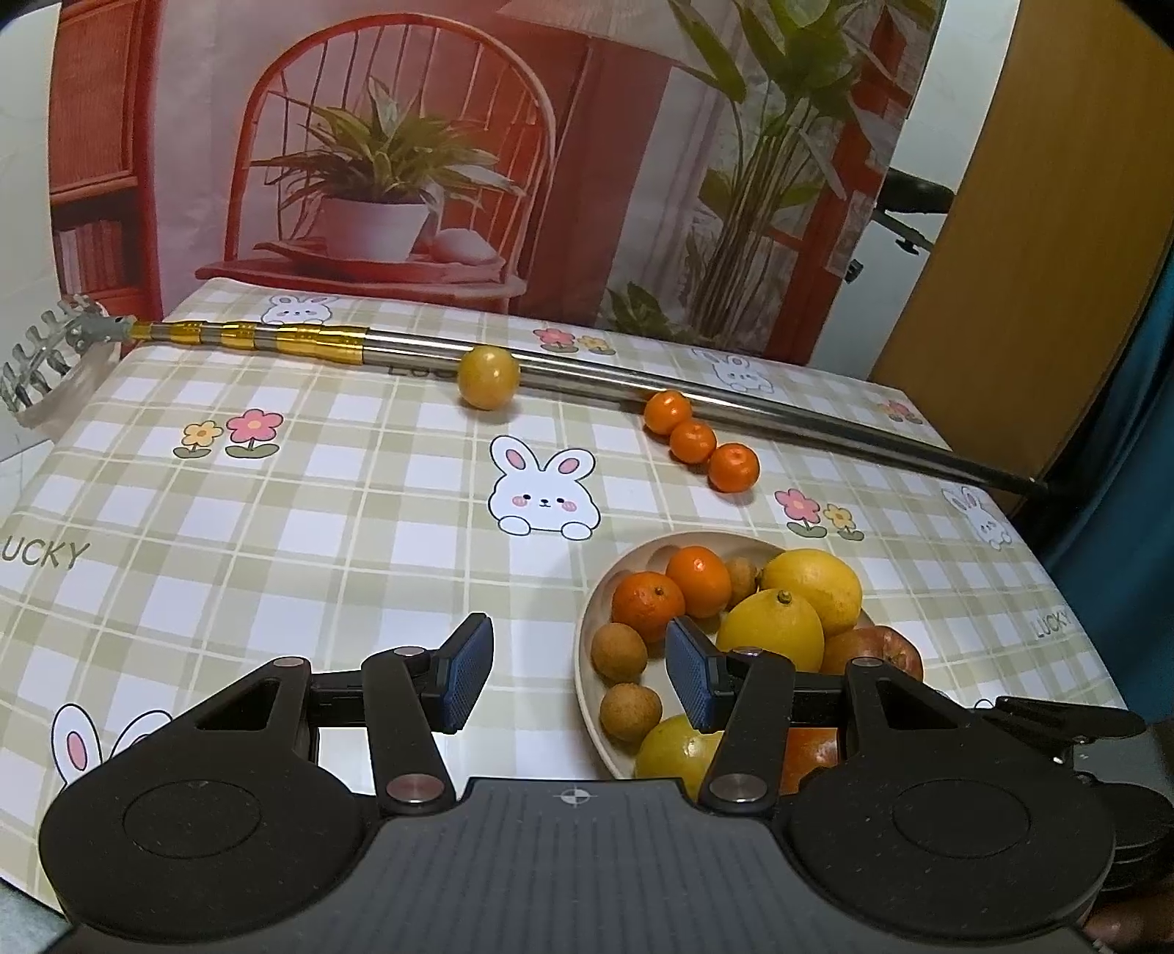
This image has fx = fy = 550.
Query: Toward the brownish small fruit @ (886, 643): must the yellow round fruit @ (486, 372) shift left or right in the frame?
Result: Right
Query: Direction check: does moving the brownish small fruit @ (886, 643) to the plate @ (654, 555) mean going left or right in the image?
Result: Left
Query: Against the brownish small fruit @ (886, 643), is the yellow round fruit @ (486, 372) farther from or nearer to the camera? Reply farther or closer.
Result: Farther
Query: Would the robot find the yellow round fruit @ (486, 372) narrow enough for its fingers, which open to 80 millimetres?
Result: Yes
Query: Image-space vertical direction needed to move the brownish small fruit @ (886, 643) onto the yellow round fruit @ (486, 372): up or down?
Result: Up
